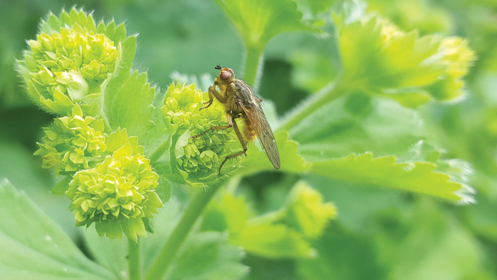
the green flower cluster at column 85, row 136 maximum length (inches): 0.7
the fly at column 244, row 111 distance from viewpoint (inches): 2.5
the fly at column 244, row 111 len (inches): 0.4
